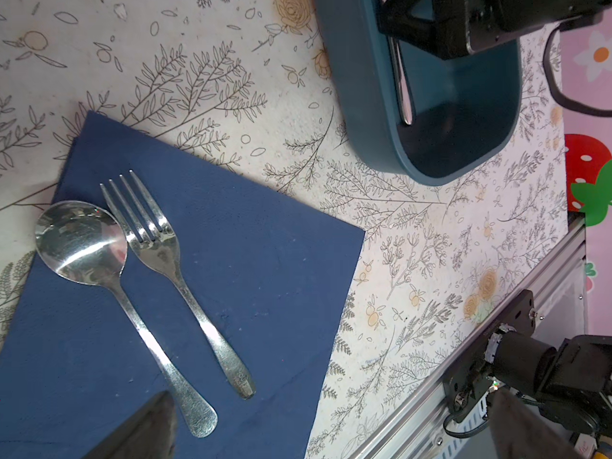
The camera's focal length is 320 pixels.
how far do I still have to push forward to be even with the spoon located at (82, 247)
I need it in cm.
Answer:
Approx. 8.1cm
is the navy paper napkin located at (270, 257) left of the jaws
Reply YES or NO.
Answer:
YES
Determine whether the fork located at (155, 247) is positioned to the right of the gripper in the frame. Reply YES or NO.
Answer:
NO
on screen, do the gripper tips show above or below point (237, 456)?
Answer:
Above
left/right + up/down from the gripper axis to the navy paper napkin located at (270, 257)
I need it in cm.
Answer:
4.5cm left and 3.7cm down
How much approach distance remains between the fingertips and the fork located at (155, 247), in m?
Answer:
Approx. 0.104m
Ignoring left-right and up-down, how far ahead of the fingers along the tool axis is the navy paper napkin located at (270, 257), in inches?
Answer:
Approx. 5.4in
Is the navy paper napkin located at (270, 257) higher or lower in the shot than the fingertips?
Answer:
Higher
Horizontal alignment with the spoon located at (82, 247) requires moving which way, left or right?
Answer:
Left
